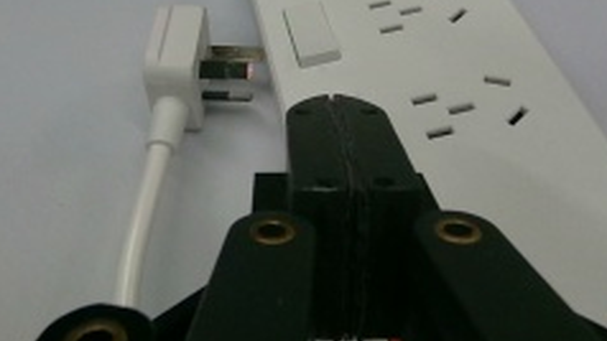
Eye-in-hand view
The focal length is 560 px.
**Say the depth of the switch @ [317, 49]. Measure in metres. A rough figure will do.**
Approximately 0.18 m

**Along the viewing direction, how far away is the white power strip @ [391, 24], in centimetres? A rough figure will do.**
Approximately 19 cm

